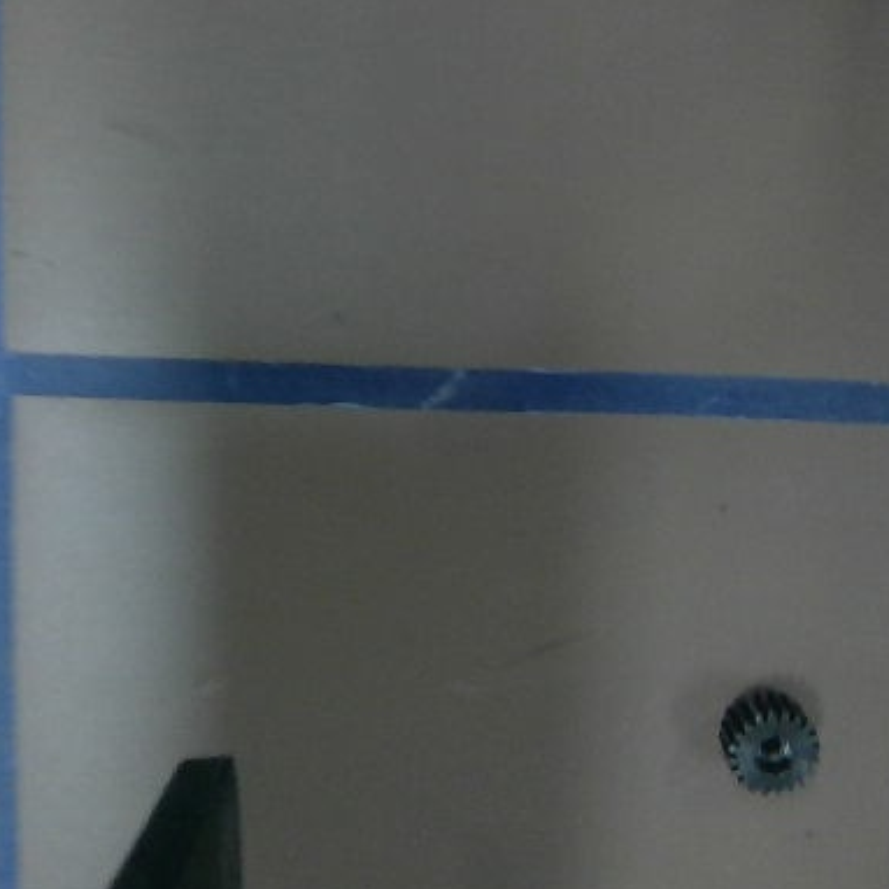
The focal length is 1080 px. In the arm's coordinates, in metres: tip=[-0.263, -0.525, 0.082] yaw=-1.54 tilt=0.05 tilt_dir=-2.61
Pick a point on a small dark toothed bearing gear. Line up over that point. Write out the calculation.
Small dark toothed bearing gear: pixel (766, 736)
Spot straight below the gripper: (521, 564)
Gap right in the image ~ 0.059 m
Gap up in the image ~ -0.044 m
Image right, in the arm's axes = (cos(yaw), sin(yaw)) = (cos(-1.54), sin(-1.54)) = (0.031, -1.000)
Image up, in the arm's axes = (-sin(yaw), cos(yaw)) = (1.000, 0.031)
Move = gap right * image right + gap up * image up = 0.059 * (0.031, -1.000) + (-0.044) * (1.000, 0.031) = (-0.042, -0.060) m
New position = tip + move = (-0.263, -0.525) + (-0.042, -0.060) = (-0.305, -0.585) m
Distance to move = sqrt((-0.042)**2 + (-0.060)**2) = 0.073 m
Lined up before moving (within 0.02 m)? 0.073 >= 0.02, so no
